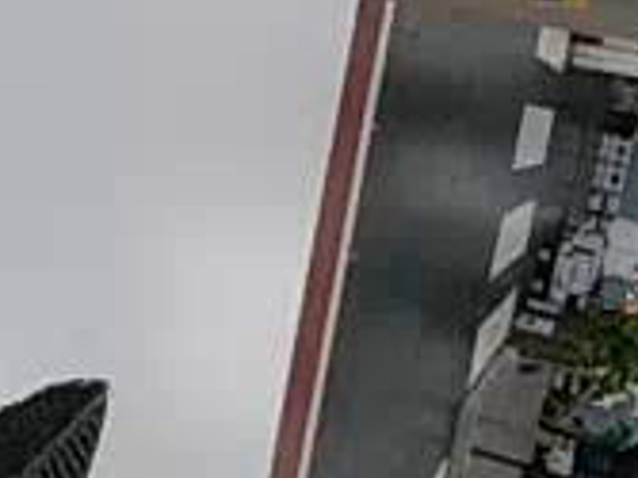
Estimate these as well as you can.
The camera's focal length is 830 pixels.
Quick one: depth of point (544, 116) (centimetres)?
about 747.8 centimetres

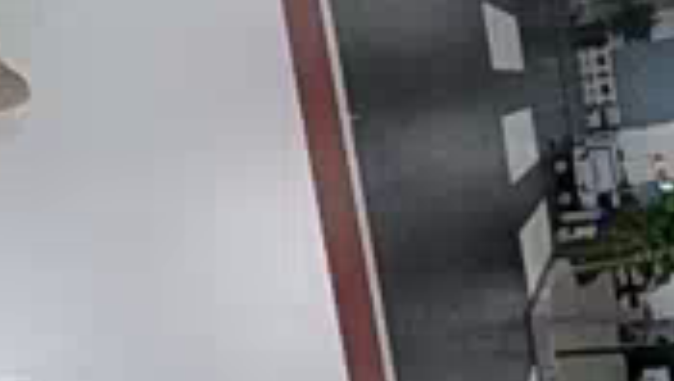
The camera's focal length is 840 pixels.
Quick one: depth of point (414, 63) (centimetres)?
about 436.1 centimetres

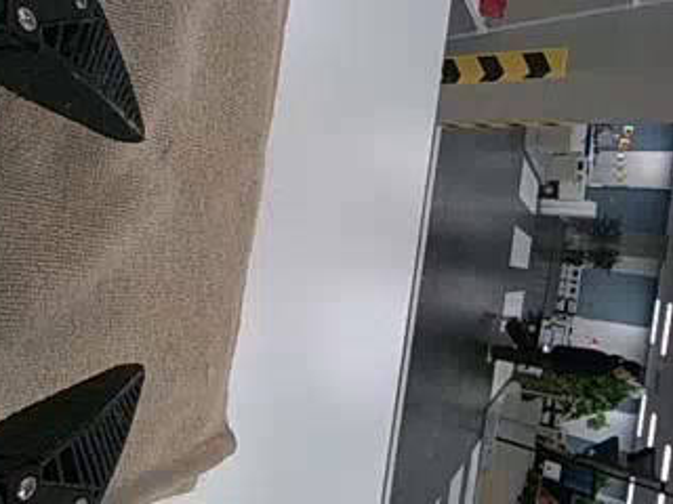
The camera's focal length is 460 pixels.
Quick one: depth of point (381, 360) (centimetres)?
about 52.2 centimetres

